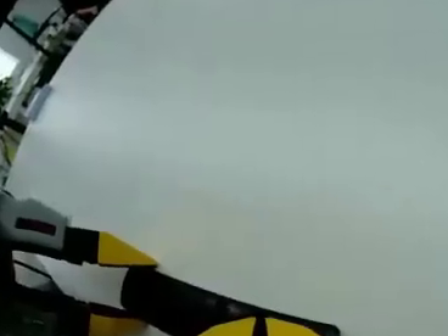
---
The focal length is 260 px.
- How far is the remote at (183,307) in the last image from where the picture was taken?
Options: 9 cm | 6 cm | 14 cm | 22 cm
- 14 cm
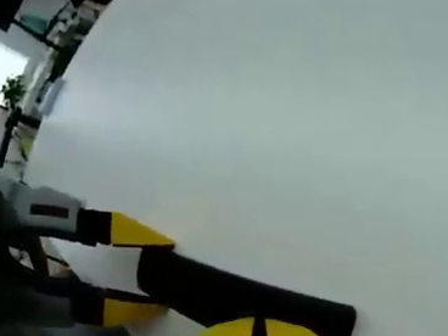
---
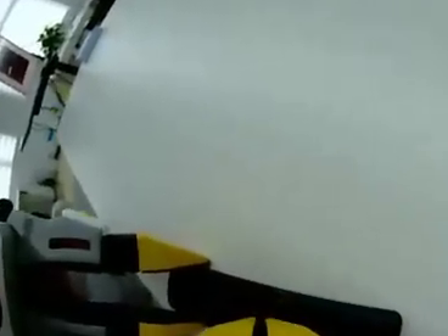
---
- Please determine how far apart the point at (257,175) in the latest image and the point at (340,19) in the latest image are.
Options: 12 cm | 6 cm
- 12 cm
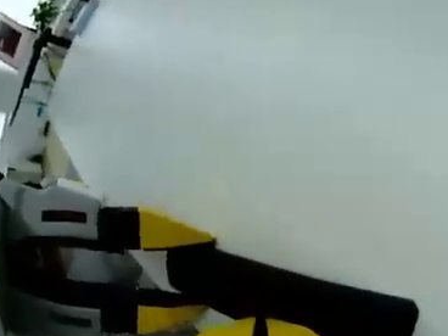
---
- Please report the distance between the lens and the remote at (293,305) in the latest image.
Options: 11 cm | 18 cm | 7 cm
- 11 cm
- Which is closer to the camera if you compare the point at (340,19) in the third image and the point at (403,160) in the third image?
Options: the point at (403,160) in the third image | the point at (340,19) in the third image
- the point at (403,160) in the third image
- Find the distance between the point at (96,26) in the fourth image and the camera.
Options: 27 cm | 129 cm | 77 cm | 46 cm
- 46 cm
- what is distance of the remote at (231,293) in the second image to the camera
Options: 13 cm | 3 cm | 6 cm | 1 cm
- 13 cm
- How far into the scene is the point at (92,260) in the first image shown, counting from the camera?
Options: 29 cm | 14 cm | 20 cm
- 14 cm
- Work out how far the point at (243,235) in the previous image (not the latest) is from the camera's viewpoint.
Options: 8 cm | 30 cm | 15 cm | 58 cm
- 15 cm
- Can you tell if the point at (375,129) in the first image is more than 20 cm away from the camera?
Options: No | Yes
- No
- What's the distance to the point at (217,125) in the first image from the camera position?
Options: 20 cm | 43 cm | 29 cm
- 20 cm
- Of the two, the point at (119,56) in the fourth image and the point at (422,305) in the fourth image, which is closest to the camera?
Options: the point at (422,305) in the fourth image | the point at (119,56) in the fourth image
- the point at (422,305) in the fourth image
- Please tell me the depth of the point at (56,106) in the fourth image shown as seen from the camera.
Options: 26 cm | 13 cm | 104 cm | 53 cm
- 53 cm
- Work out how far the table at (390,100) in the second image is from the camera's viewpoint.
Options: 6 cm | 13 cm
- 13 cm
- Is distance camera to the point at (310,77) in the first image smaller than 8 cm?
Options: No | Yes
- No
